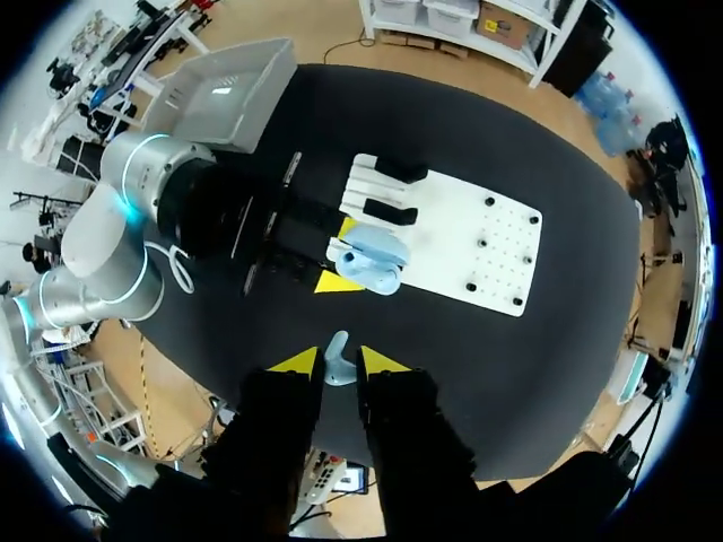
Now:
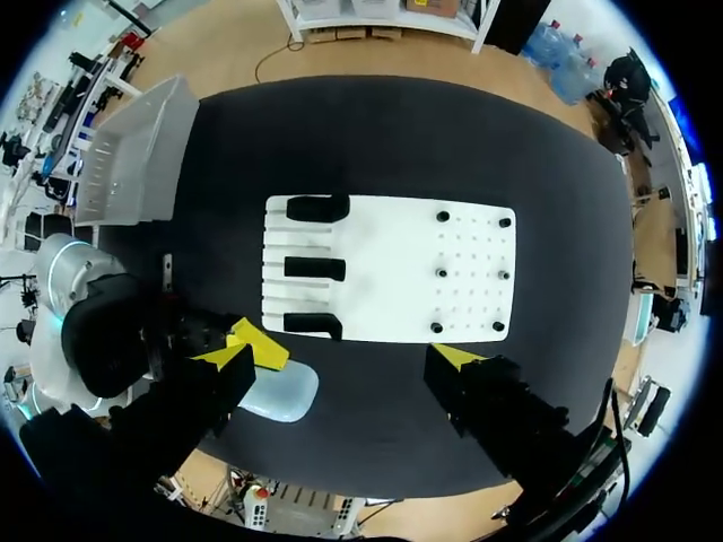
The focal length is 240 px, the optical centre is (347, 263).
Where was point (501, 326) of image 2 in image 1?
[519, 302]
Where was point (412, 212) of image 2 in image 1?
[468, 192]
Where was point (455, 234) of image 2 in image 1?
[496, 218]
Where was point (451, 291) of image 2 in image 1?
[486, 261]
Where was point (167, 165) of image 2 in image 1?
[264, 106]
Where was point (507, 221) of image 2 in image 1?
[535, 220]
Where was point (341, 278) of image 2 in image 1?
[412, 222]
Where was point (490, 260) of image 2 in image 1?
[519, 245]
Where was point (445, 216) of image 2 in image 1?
[491, 202]
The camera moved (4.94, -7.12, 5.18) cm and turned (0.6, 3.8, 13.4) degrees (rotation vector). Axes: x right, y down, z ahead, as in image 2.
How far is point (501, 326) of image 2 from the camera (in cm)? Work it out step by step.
Match in image 1: (519, 302)
Lens distortion: too large to triangulate
Depth by eye ≈ 22.7 cm
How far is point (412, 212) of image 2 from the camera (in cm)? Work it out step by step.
Match in image 1: (468, 192)
Lens distortion: too large to triangulate
Depth by eye ≈ 24.5 cm
